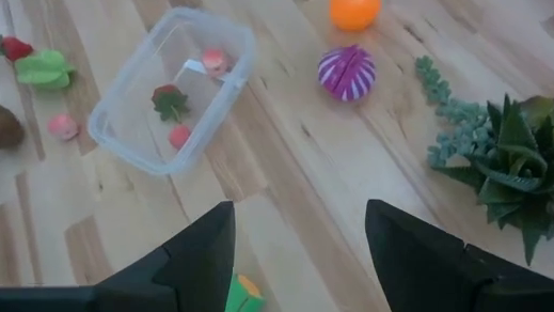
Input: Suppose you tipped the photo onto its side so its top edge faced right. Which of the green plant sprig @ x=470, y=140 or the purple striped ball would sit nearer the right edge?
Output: the purple striped ball
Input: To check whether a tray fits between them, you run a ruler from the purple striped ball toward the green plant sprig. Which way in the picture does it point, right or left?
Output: right
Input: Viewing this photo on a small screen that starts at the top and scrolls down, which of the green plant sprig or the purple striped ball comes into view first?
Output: the purple striped ball
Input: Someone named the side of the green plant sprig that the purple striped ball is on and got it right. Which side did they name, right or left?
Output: left
